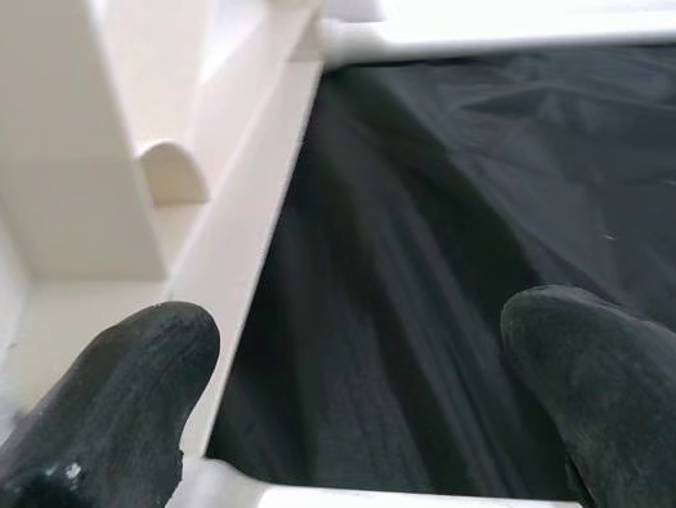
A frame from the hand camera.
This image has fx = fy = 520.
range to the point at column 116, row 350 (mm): 71
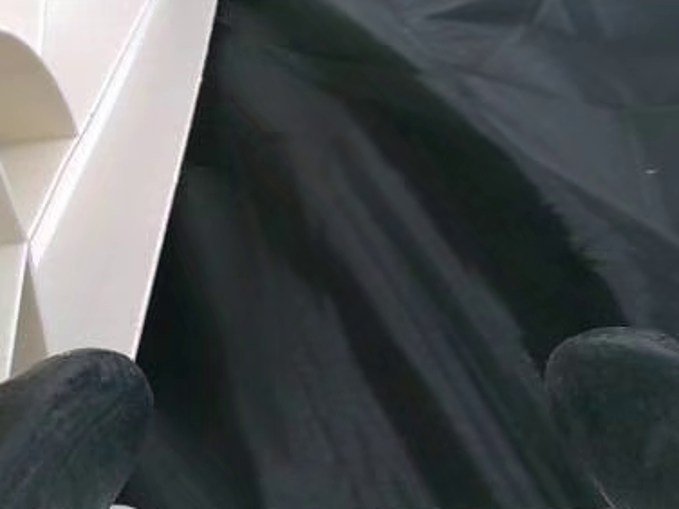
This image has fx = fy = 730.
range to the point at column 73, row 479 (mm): 71
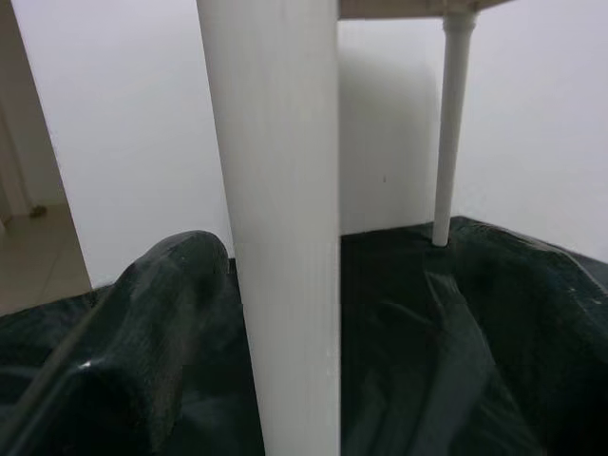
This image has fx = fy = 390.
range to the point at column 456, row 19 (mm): 377
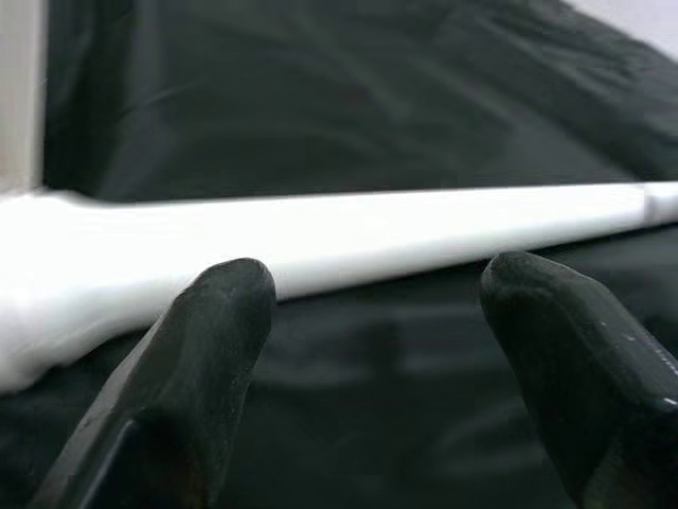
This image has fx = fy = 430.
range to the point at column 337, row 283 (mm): 160
